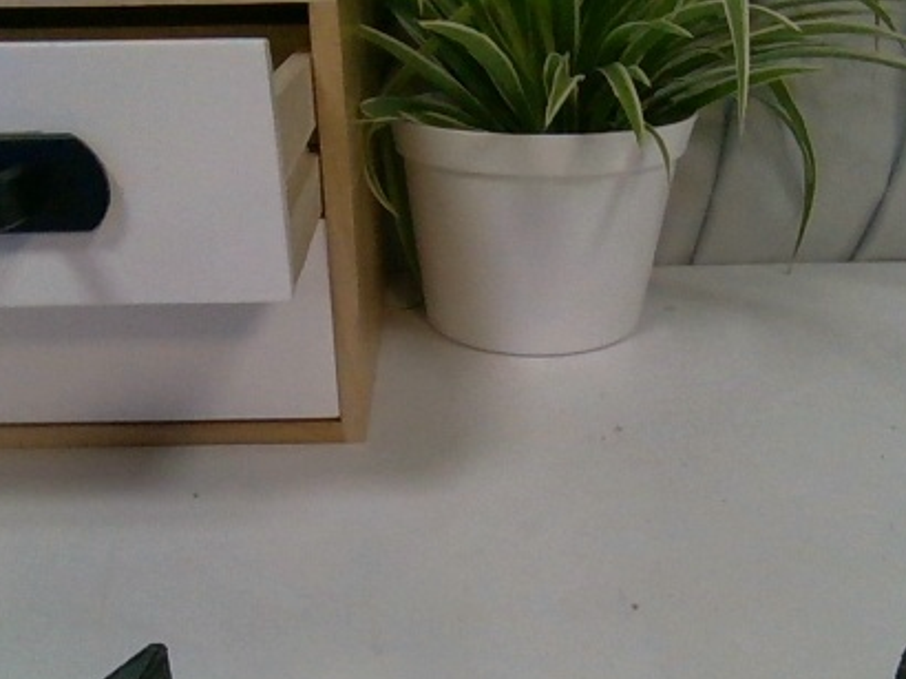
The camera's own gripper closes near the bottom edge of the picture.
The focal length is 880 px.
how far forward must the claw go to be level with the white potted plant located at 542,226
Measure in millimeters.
Approximately 408 millimeters
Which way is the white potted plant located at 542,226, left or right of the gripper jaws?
Right
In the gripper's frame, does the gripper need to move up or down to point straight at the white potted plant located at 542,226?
Down
